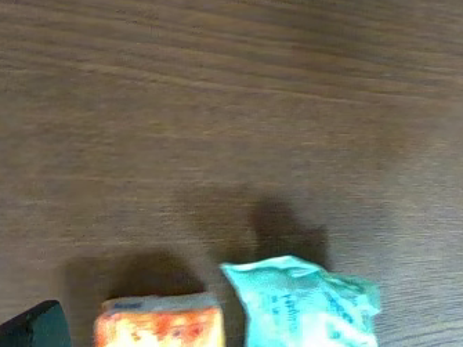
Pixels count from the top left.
### How far ahead, along the approach direction, is the mint-green packet at (x=311, y=307) from the gripper fingers?
about 0.076 m

### Sideways, where's the mint-green packet at (x=311, y=307) compared to the fingertips?
right: 0.009 m

